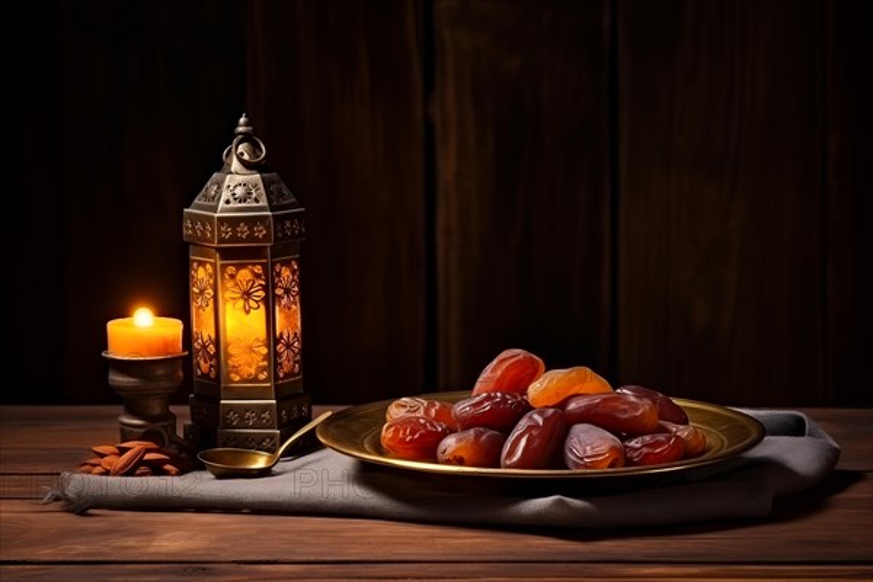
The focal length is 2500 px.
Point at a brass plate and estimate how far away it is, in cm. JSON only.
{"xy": [700, 413], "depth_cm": 135.5}
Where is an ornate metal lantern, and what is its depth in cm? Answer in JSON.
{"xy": [245, 304], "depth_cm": 132.9}
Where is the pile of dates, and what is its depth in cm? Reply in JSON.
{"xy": [540, 422], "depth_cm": 123.6}
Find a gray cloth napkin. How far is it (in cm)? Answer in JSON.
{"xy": [488, 498], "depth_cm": 123.6}
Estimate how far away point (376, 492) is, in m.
1.25
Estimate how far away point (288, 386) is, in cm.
134.3
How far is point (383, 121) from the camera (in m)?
1.58
